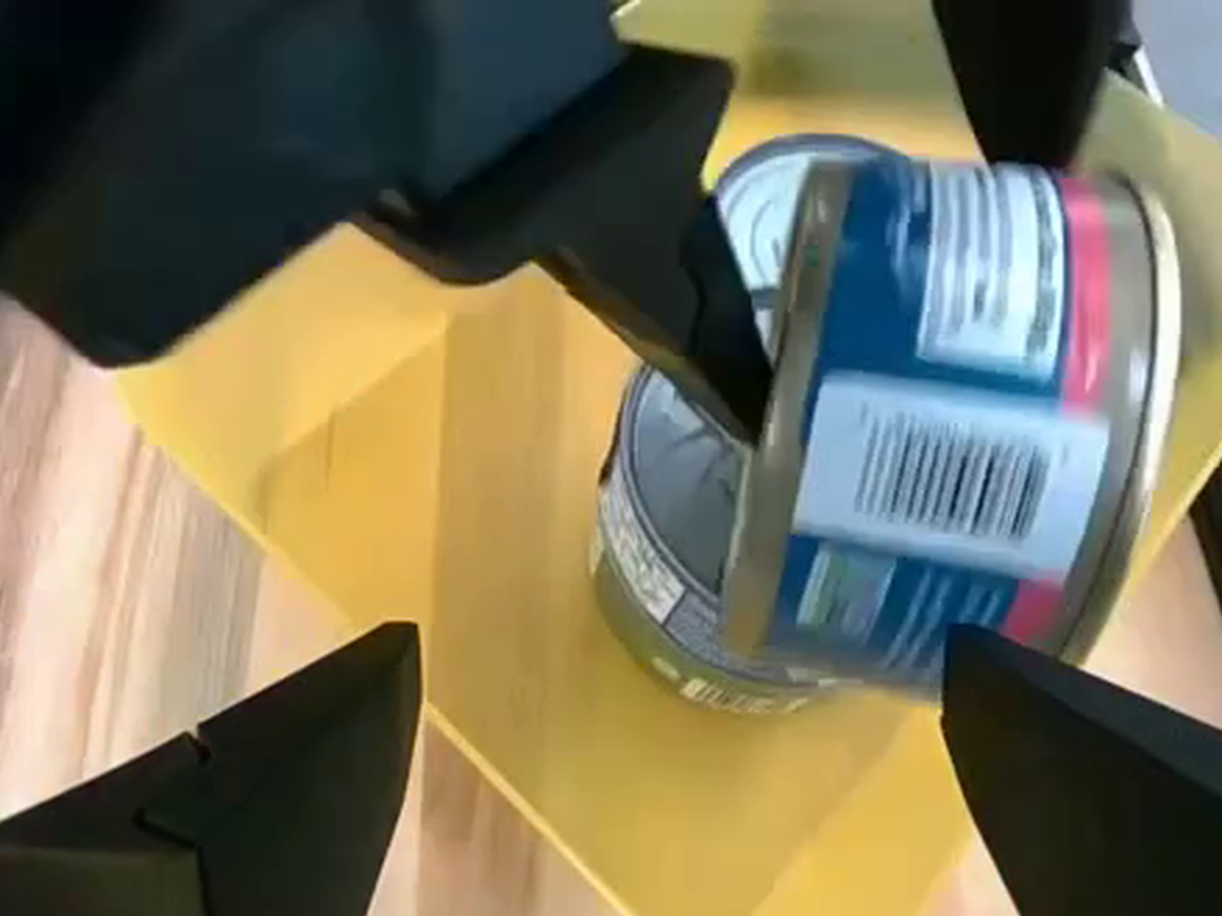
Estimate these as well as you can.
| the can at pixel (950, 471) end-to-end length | 7.1 centimeters |
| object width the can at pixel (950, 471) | 4.4 centimeters |
